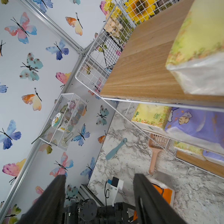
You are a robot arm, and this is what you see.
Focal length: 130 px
Operator: Could you estimate how far the yellow-green pack located at [218, 39] is from the fingertips of the gripper? (in inches)
Robot: Measured from the fingertips, the yellow-green pack located at [218, 39] is 5.0in away.
